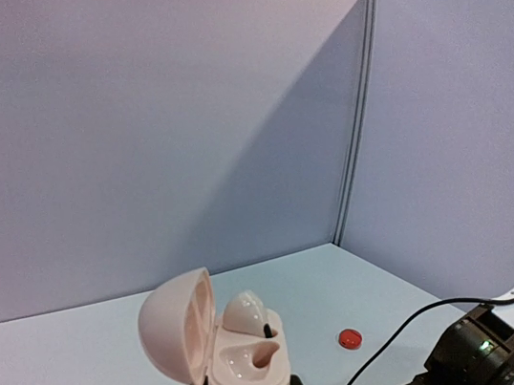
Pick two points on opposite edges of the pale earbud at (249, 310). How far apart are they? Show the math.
True span ≈ 1.2 cm
Endpoints: (246, 333), (253, 293)
Span in the image = √((253 − 246)² + (333 − 293)²) = 41 px
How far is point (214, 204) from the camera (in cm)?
78.1
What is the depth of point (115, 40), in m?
0.504
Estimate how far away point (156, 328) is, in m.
0.075
